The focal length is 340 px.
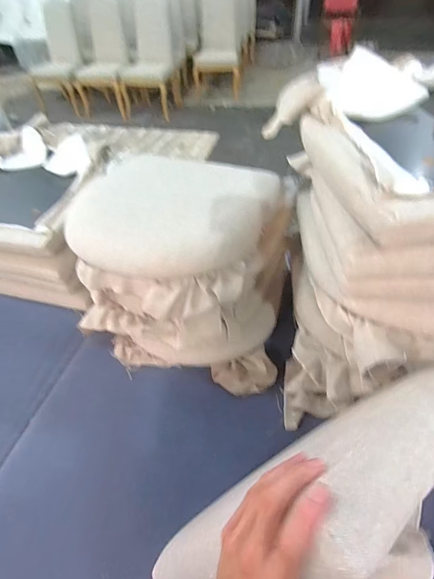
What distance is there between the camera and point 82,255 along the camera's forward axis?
0.72 m

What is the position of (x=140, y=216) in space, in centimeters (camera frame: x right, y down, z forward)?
(-15.6, -14.9, 69.9)

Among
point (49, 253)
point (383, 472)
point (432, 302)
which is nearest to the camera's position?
point (383, 472)

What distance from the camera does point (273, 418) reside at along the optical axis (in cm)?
78.3

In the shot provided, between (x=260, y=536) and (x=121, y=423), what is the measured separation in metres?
0.62

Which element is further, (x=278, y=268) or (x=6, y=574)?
(x=278, y=268)

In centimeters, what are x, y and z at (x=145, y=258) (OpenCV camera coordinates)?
(-13.5, -5.8, 64.6)

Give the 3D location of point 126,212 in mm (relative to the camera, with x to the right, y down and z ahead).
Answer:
(-187, -159, 709)

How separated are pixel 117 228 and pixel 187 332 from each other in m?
0.25

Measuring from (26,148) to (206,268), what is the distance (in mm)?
883

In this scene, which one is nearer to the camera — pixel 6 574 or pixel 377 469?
pixel 377 469

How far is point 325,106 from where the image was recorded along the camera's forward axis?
0.56 metres

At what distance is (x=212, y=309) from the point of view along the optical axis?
0.69 metres

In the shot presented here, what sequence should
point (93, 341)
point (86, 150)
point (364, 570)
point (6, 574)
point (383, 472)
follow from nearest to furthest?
point (364, 570) < point (383, 472) < point (6, 574) < point (93, 341) < point (86, 150)

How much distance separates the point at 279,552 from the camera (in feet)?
0.78

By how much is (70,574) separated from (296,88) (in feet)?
3.12

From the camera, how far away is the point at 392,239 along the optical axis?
376mm

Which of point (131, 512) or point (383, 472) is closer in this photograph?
point (383, 472)

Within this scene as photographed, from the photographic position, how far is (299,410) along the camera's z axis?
782mm

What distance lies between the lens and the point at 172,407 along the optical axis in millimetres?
819

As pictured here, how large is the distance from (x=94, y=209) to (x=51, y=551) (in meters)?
0.68

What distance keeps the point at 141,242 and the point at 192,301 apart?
15.0 centimetres

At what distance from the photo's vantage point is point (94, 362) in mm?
901
